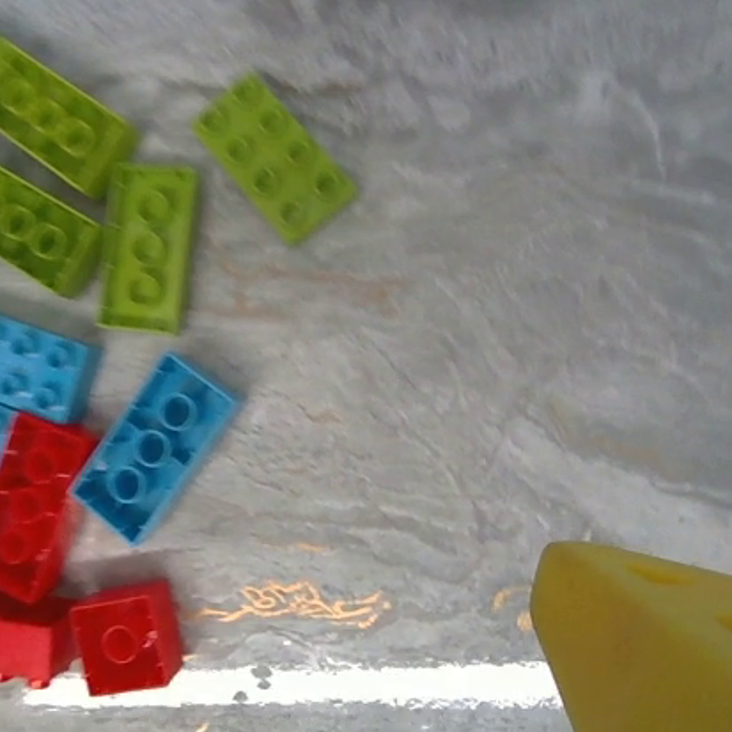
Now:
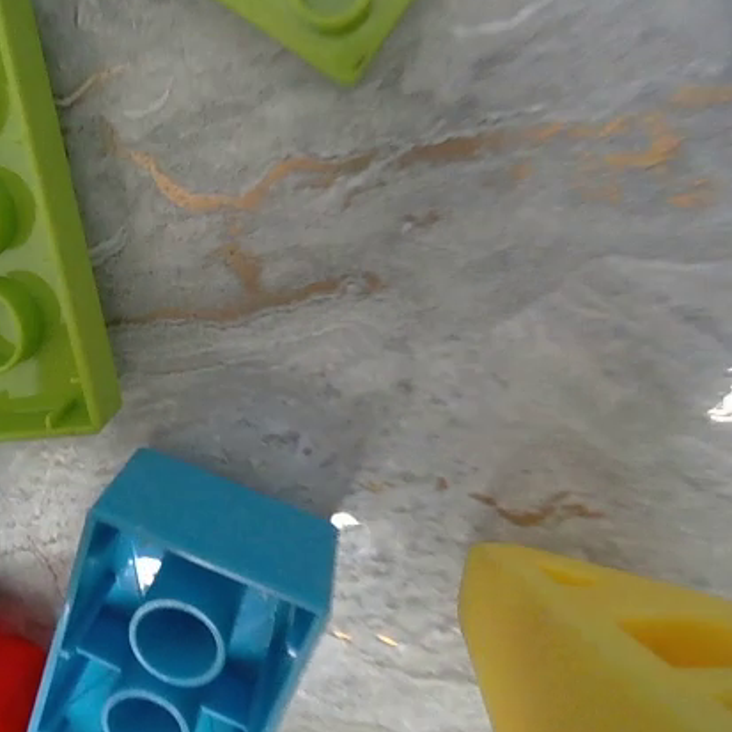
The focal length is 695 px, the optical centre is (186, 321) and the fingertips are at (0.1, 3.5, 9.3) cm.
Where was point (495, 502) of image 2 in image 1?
[305, 409]
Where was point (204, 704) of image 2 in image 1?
[178, 442]
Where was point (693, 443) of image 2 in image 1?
[375, 399]
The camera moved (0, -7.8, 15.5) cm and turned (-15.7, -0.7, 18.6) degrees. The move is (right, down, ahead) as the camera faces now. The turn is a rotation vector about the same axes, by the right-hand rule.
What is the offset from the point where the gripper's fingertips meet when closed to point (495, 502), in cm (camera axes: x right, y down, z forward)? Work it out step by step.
In image 1: (305, 409)
Lens distortion: small
Without the rotation = (305, 409) rotated by (15.7, 0.7, -18.6) degrees = (306, 176)
Shift in y = 176 - 502 = -326 px
Pixels from centre = 176 - 321 = -145 px
Depth = (focal length * move down - pixels from centre * move ahead) / shift = (695 * (-7.8) - (-145) * 15.5) / (-326) = (-5421 - (-2247.5)) / (-326) = -3173.5 / (-326) = 9.7 cm
Right of the camera = (x - centre x) * depth / focal length = (495 - 186) * 9.7 / 695 = 4.3 cm
Down from the camera = (y - centre y) * depth / focal length = (502 - 321) * 9.7 / 695 = 2.5 cm
From the fingertips = (right, down, depth) - fingertips = (4.3, 2.5, 9.7) - (0.1, 3.5, 9.3) = (4.2, -1.0, 0.4) cm
Between the fingers? maybe
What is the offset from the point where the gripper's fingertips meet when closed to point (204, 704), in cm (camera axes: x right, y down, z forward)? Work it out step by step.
In image 1: (178, 442)
Lens distortion: small
Without the rotation = (178, 442) rotated by (15.7, 0.7, -18.6) degrees = (194, 248)
Shift in y = 248 - 704 = -456 px
Pixels from centre = 248 - 321 = -73 px
Depth = (focal length * move down - pixels from centre * move ahead) / shift = (695 * (-7.8) - (-73) * 15.5) / (-456) = (-5421 - (-1131.5)) / (-456) = -4289.5 / (-456) = 9.4 cm
Right of the camera = (x - centre x) * depth / focal length = (204 - 186) * 9.4 / 695 = 0.2 cm
Down from the camera = (y - centre y) * depth / focal length = (704 - 321) * 9.4 / 695 = 5.2 cm
From the fingertips = (right, down, depth) - fingertips = (0.2, 5.2, 9.4) - (0.1, 3.5, 9.3) = (0.1, 1.7, 0.1) cm
Between the fingers? maybe
